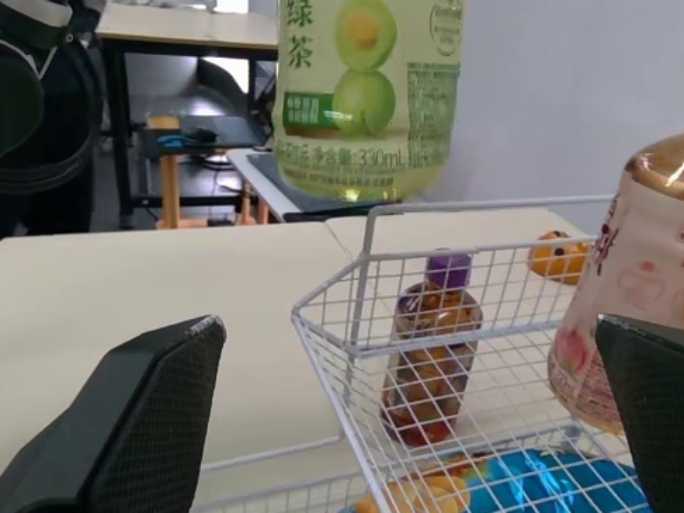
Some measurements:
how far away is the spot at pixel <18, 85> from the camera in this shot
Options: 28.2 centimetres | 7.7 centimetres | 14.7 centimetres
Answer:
28.2 centimetres
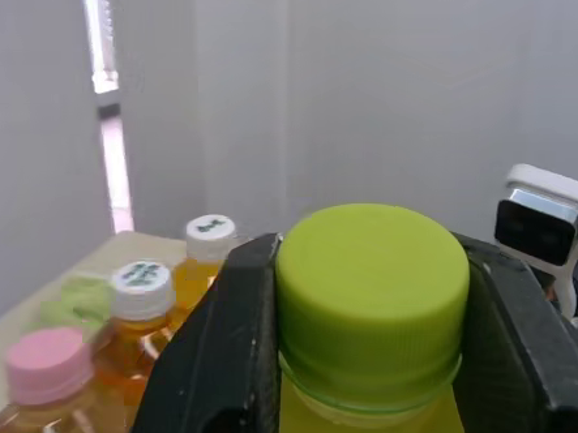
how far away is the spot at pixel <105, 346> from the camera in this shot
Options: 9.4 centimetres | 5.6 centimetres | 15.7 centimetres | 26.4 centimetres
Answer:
26.4 centimetres
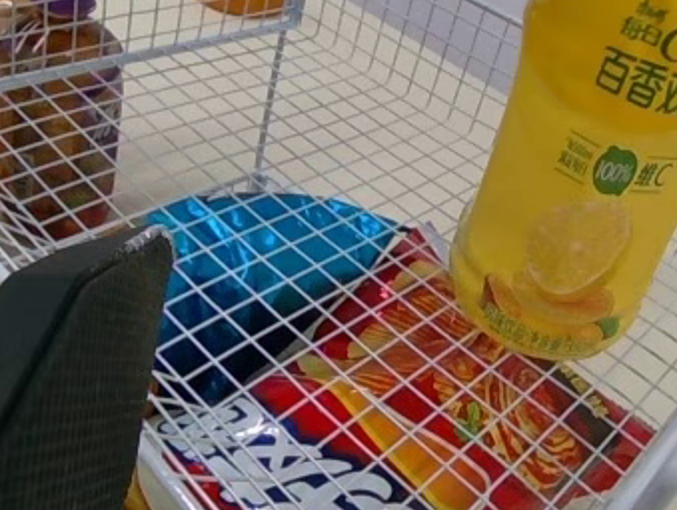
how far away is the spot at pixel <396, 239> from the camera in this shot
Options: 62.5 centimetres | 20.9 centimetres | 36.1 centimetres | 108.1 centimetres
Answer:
36.1 centimetres
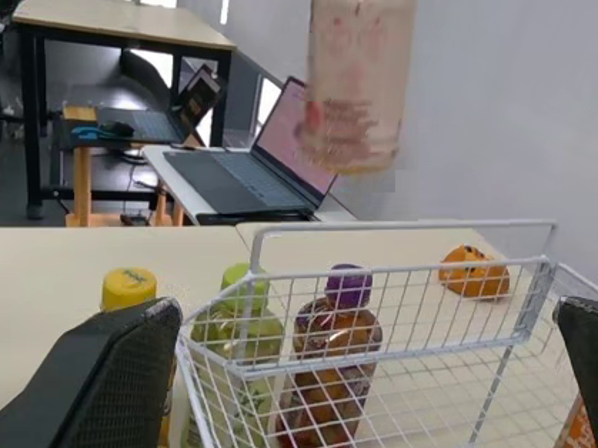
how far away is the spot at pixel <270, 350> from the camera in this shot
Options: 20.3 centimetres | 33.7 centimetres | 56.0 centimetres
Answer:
33.7 centimetres
